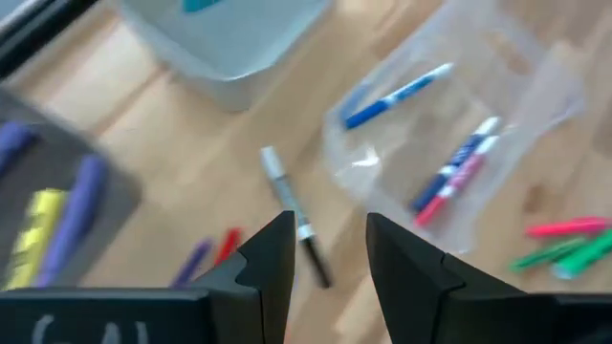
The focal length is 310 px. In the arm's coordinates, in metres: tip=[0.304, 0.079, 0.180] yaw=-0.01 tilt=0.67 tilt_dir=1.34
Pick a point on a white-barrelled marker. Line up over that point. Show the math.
White-barrelled marker: at (281, 186)
Going straight down, the gripper lands at: (287, 254)
Gap right in the picture ≈ -0.009 m
Gap up in the picture ≈ 0.058 m
Picture right, in the arm's axes = (cos(yaw), sin(yaw)) = (cos(-0.01), sin(-0.01)) = (1.000, -0.010)
Picture up, in the arm's axes = (-sin(yaw), cos(yaw)) = (0.010, 1.000)
Move = gap right × picture right + gap up × picture up = -0.009 × (1.000, -0.010) + 0.058 × (0.010, 1.000) = (-0.008, 0.058) m
Goal = tip + move = (0.304, 0.079) + (-0.008, 0.058) = (0.296, 0.137) m
Distance to move = √((-0.008)² + 0.058²) = 0.059 m
Already lined up (within 0.02 m)? 0.059 ≥ 0.02, so no
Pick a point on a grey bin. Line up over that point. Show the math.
Grey bin: at (225, 38)
Going straight down, the gripper lands at: (287, 254)
Gap right in the picture ≈ -0.069 m
Gap up in the picture ≈ 0.205 m
Picture right, in the arm's axes = (cos(yaw), sin(yaw)) = (cos(-0.01), sin(-0.01)) = (1.000, -0.010)
Picture up, in the arm's axes = (-sin(yaw), cos(yaw)) = (0.010, 1.000)
Move = gap right × picture right + gap up × picture up = -0.069 × (1.000, -0.010) + 0.205 × (0.010, 1.000) = (-0.067, 0.206) m
Goal = tip + move = (0.304, 0.079) + (-0.067, 0.206) = (0.237, 0.285) m
Distance to move = √((-0.067)² + 0.206²) = 0.217 m
Already lined up (within 0.02 m)? 0.217 ≥ 0.02, so no
